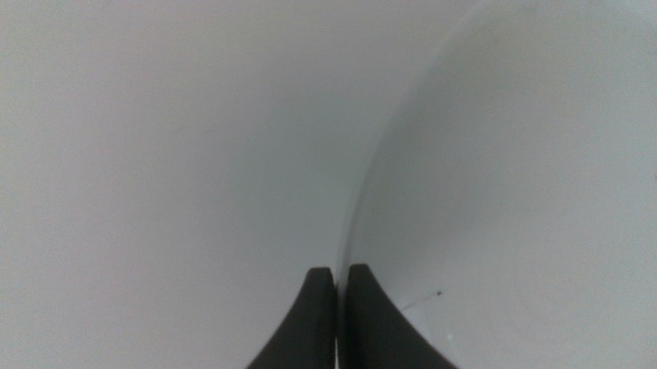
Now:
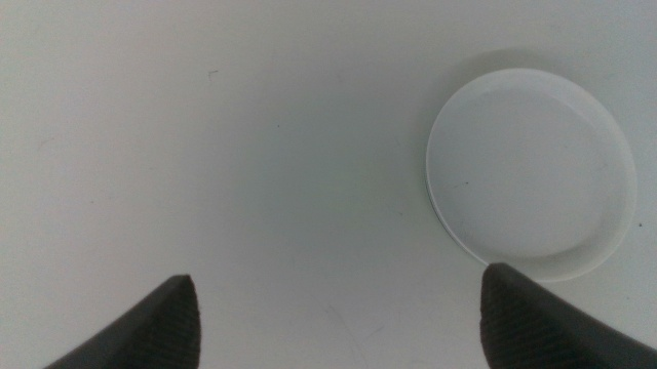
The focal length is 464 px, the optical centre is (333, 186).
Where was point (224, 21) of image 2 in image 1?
out of view
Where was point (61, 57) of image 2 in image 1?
out of view
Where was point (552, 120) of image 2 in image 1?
out of view
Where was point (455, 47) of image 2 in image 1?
out of view
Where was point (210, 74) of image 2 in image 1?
out of view
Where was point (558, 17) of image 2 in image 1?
out of view
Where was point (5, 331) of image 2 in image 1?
out of view
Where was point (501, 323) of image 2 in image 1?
on the gripper
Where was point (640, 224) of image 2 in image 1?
out of view
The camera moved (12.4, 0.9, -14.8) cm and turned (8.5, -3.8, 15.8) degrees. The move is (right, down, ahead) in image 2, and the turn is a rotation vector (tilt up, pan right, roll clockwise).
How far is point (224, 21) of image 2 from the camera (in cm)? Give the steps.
In image 1: out of view, so can't triangulate
Depth ≈ 43.6 cm
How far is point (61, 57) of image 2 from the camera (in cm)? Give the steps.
In image 1: out of view, so can't triangulate
Depth ≈ 41.1 cm
